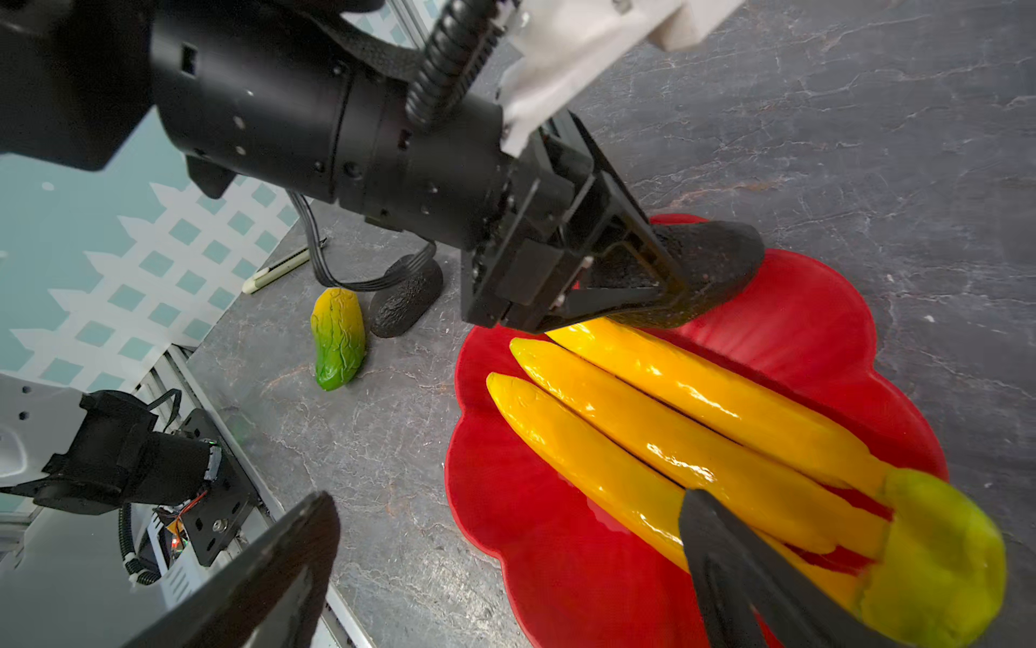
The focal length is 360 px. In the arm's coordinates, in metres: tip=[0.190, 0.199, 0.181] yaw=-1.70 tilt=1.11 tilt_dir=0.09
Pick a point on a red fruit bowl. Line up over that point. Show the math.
Red fruit bowl: at (595, 590)
Going straight down, the gripper lands at: (616, 547)
Error right in the image ≈ -0.012 m
Error up in the image ≈ -0.020 m
Image right, in the arm's axes = (cos(yaw), sin(yaw)) = (cos(-1.70), sin(-1.70)) = (-0.129, -0.992)
Image up, in the arm's axes = (-sin(yaw), cos(yaw)) = (0.992, -0.129)
Move = error right * image right + error up * image up = -0.012 * (-0.129, -0.992) + (-0.020) * (0.992, -0.129) = (-0.018, 0.014) m
New position = tip + move = (0.190, 0.199) + (-0.018, 0.014) = (0.172, 0.213) m
Length of the move = sqrt((-0.018)^2 + 0.014^2) = 0.023 m
Lined up before moving (within 0.02 m)? 0.023 >= 0.02, so no
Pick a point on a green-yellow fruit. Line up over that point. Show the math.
Green-yellow fruit: at (336, 320)
Going straight down, the gripper lands at: (616, 547)
Error right in the image ≈ -0.253 m
Error up in the image ≈ 0.197 m
Image right, in the arm's axes = (cos(yaw), sin(yaw)) = (cos(-1.70), sin(-1.70)) = (-0.129, -0.992)
Image up, in the arm's axes = (-sin(yaw), cos(yaw)) = (0.992, -0.129)
Move = error right * image right + error up * image up = -0.253 * (-0.129, -0.992) + 0.197 * (0.992, -0.129) = (0.228, 0.226) m
New position = tip + move = (0.190, 0.199) + (0.228, 0.226) = (0.418, 0.425) m
Length of the move = sqrt(0.228^2 + 0.226^2) = 0.321 m
Lined up before moving (within 0.02 m)? 0.321 >= 0.02, so no
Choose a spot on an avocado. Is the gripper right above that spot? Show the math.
Avocado: at (401, 302)
Going straight down, the gripper lands at: (616, 547)
Error right in the image ≈ -0.173 m
Error up in the image ≈ 0.199 m
Image right, in the arm's axes = (cos(yaw), sin(yaw)) = (cos(-1.70), sin(-1.70)) = (-0.129, -0.992)
Image up, in the arm's axes = (-sin(yaw), cos(yaw)) = (0.992, -0.129)
Move = error right * image right + error up * image up = -0.173 * (-0.129, -0.992) + 0.199 * (0.992, -0.129) = (0.220, 0.146) m
New position = tip + move = (0.190, 0.199) + (0.220, 0.146) = (0.410, 0.345) m
Length of the move = sqrt(0.220^2 + 0.146^2) = 0.264 m
Lined up (within 0.02 m)? 0.264 >= 0.02, so no
